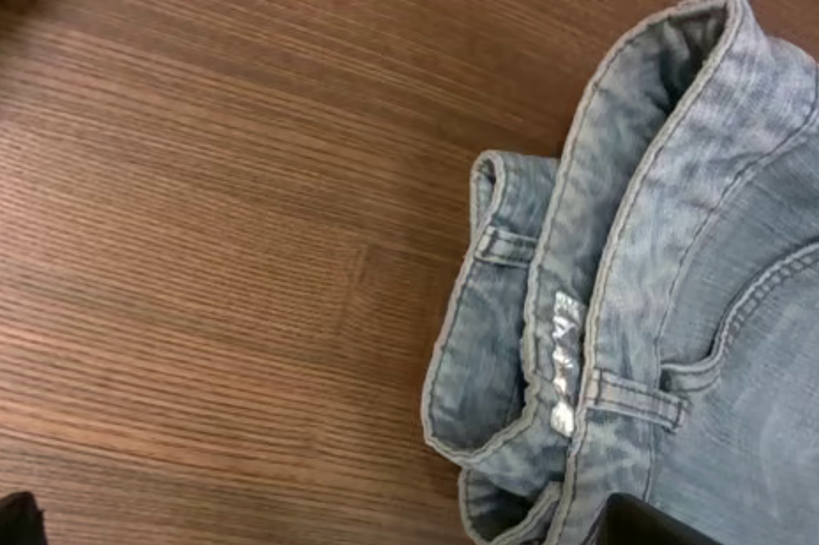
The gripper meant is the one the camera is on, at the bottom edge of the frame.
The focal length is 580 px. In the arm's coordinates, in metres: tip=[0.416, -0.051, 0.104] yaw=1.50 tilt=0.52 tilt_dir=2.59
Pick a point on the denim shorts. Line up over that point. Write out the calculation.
Denim shorts: pixel (706, 390)
Spot straight below the gripper: (240, 410)
Gap right in the image ≈ 0.177 m
Gap up in the image ≈ 0.008 m
Image right, in the arm's axes = (cos(yaw), sin(yaw)) = (cos(1.50), sin(1.50)) = (0.071, 0.997)
Image up, in the arm's axes = (-sin(yaw), cos(yaw)) = (-0.997, 0.071)
Move = gap right * image right + gap up * image up = 0.177 * (0.071, 0.997) + 0.008 * (-0.997, 0.071) = (0.005, 0.177) m
New position = tip + move = (0.416, -0.051) + (0.005, 0.177) = (0.421, 0.126) m
Distance to move = sqrt(0.005^2 + 0.177^2) = 0.177 m
Already lined up (within 0.02 m)? 0.177 >= 0.02, so no
